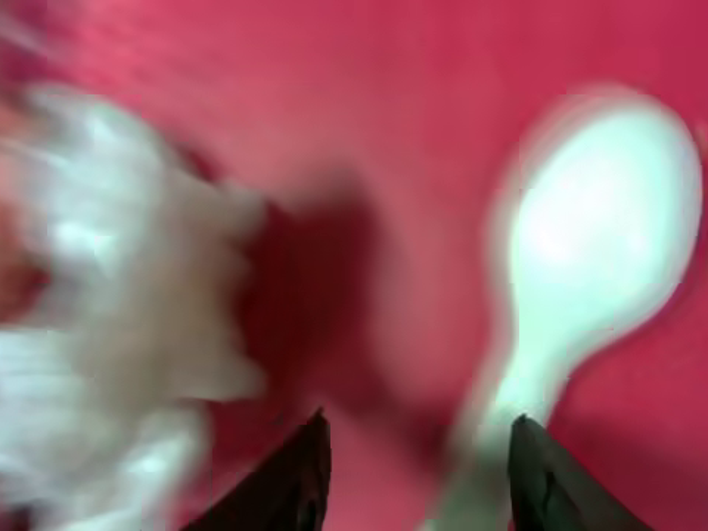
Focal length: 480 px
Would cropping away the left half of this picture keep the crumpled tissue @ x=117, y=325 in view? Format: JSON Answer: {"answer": "no"}
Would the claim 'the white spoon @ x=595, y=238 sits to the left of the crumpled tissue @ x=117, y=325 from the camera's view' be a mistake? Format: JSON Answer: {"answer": "yes"}
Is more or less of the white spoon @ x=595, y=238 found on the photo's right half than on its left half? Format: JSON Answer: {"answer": "more"}
